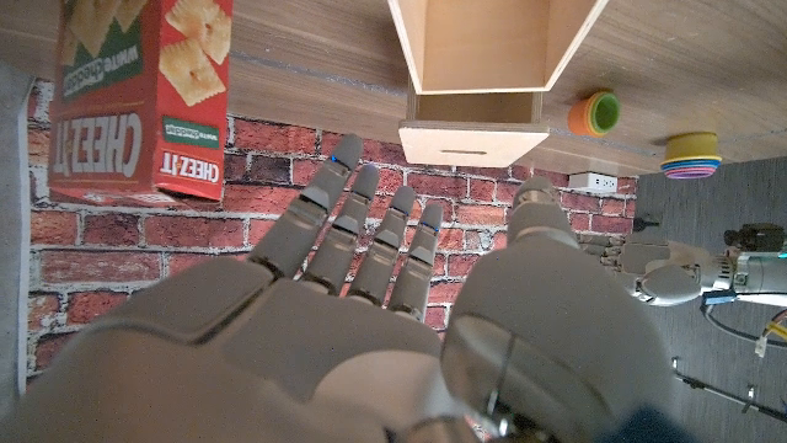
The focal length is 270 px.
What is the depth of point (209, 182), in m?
0.21
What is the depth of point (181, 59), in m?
0.18
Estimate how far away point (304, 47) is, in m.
0.34
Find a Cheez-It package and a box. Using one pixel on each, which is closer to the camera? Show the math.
Cheez-It package: pixel (143, 48), depth ≈ 18.0 cm
Box: pixel (490, 44), depth ≈ 23.4 cm
Depths: 18.0 < 23.4
Closer: Cheez-It package
